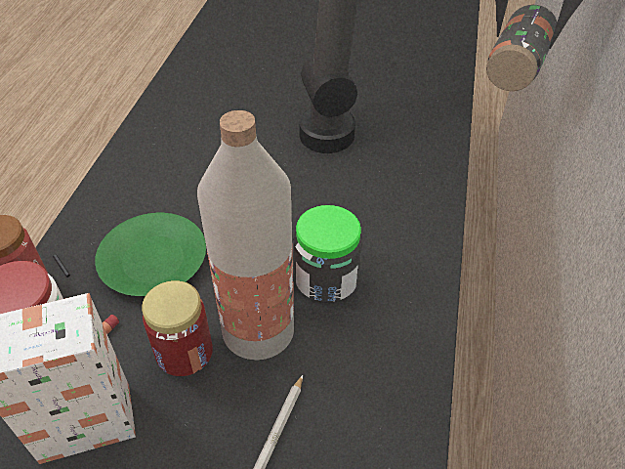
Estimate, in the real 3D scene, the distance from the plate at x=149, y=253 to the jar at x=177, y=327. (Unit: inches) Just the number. 8.6
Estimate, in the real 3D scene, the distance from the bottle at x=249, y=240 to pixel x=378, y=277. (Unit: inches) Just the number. 11.1
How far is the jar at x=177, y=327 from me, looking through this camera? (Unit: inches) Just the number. 24.5
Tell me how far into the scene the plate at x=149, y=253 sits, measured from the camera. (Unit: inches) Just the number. 32.0
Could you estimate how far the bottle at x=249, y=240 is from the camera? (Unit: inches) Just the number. 21.9
